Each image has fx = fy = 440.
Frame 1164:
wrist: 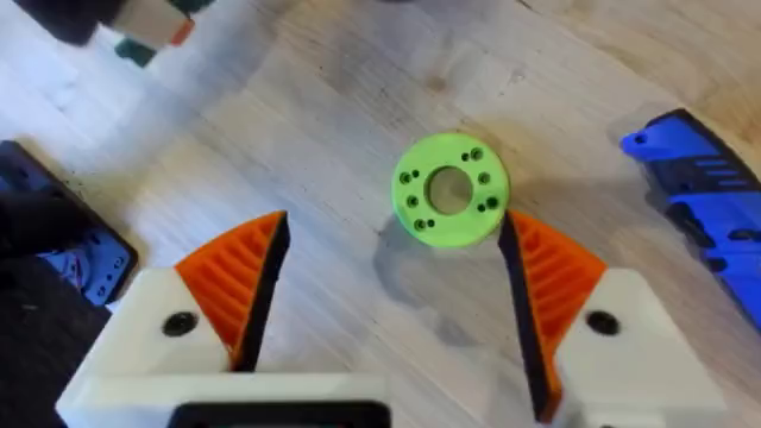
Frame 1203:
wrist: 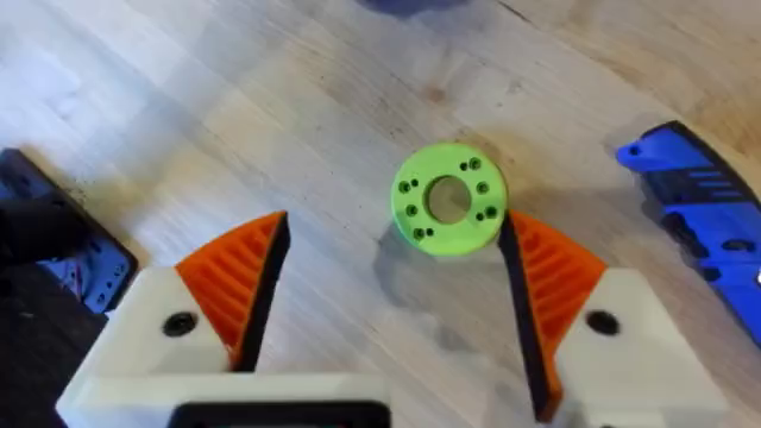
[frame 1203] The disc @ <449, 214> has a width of 8.8 cm.
